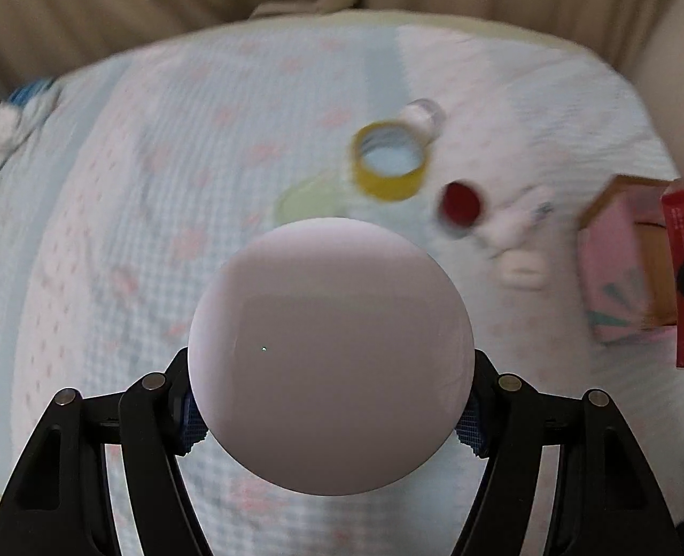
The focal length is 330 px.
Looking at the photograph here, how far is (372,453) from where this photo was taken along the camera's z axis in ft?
0.244

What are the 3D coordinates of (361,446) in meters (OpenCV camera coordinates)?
(0.005, 0.042, 0.074)

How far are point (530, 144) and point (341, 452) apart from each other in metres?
0.488

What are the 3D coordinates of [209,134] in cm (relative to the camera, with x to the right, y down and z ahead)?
(-20.0, -21.1, 43.1)

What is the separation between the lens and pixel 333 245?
0.291 feet

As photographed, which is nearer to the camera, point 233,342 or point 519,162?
point 233,342

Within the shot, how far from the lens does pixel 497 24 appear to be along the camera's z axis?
20.37 inches

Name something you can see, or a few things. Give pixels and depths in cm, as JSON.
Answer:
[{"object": "pale green lid", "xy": [312, 200], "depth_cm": 37.8}, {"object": "white-lidded green jar", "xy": [331, 355], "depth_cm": 8.0}]

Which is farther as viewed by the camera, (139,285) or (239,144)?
(239,144)

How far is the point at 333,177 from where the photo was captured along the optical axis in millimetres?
393

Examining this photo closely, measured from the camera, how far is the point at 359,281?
0.282 feet

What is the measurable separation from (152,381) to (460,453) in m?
0.271

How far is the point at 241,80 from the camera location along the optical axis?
47.6cm

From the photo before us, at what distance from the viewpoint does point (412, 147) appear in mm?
380

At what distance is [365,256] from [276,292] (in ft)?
0.083

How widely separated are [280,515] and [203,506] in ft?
0.249

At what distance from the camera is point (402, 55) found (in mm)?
477

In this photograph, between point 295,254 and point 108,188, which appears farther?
point 108,188
